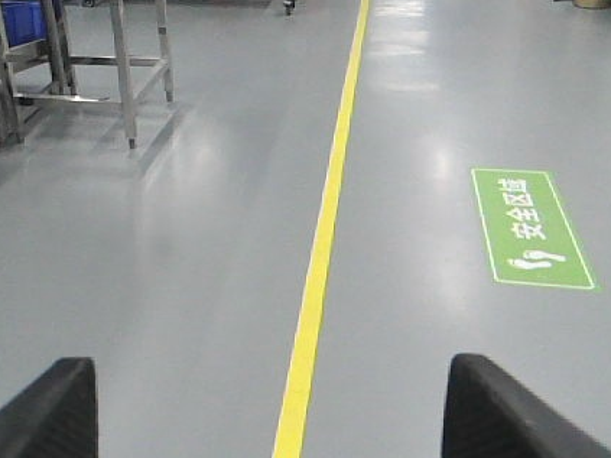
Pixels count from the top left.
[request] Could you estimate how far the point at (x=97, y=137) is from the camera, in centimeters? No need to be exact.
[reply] 288 cm
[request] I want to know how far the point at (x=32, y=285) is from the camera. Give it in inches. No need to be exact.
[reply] 77 in
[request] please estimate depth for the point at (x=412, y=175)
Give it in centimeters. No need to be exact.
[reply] 263 cm
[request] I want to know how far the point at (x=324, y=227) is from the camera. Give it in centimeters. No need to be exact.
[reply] 228 cm
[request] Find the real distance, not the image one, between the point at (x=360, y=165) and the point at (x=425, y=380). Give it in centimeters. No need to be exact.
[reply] 119 cm
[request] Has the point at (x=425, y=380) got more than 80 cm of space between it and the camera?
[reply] yes
